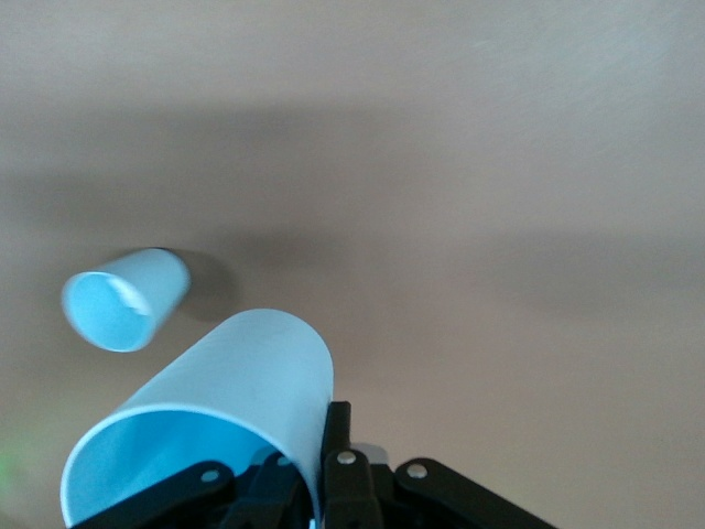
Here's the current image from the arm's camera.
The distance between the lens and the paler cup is 39.5 cm.
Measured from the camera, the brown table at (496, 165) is 34.0 cm away.
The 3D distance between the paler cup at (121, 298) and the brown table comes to 35.3 cm.
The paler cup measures 7.5 cm across.
